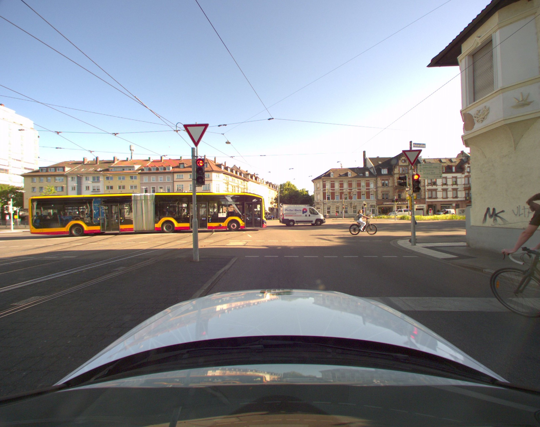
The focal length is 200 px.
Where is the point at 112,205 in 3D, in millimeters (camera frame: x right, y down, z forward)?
(-12643, -488, 15801)

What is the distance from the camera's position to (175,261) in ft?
20.8

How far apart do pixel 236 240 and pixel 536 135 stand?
1131 centimetres

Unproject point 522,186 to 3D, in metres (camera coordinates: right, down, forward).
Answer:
(7.36, -0.77, 5.98)

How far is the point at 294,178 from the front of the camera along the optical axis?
935 inches

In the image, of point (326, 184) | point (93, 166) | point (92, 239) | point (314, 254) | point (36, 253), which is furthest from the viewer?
point (93, 166)

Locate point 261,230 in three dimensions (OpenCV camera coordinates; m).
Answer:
(-1.03, 1.51, 16.83)

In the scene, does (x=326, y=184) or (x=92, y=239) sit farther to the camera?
(x=326, y=184)

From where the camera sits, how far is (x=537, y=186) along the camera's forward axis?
563 centimetres

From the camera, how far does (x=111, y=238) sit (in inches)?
531

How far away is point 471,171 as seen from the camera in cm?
750

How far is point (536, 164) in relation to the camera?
221 inches

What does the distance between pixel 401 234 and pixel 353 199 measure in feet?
154

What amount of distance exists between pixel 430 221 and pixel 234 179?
2150 inches

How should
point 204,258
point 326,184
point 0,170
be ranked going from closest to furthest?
point 204,258 → point 326,184 → point 0,170

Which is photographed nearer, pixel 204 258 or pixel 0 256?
pixel 204 258

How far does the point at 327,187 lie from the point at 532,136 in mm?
52877

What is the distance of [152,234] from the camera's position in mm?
15762

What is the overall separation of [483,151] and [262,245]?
8843 millimetres

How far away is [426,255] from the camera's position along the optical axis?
23.4 feet

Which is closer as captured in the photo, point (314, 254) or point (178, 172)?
point (314, 254)

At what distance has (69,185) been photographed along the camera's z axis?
5871 centimetres

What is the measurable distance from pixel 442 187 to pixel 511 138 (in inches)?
2560
